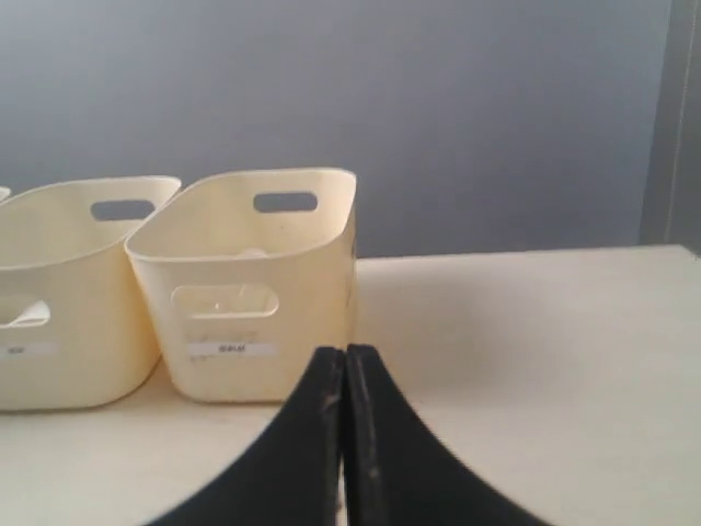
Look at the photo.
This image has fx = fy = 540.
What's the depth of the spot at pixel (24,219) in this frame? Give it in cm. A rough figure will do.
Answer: The camera sees the spot at pixel (24,219) at a depth of 57 centimeters.
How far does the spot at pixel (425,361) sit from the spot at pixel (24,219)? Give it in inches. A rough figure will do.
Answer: From the spot at pixel (24,219) to the spot at pixel (425,361) it is 17 inches.
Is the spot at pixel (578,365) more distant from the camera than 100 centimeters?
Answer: No
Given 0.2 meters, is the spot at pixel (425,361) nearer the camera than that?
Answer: No
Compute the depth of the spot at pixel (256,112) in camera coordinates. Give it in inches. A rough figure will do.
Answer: The depth of the spot at pixel (256,112) is 37 inches.
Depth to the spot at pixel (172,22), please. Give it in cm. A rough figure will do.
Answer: From where the picture was taken, the spot at pixel (172,22) is about 90 centimeters away.
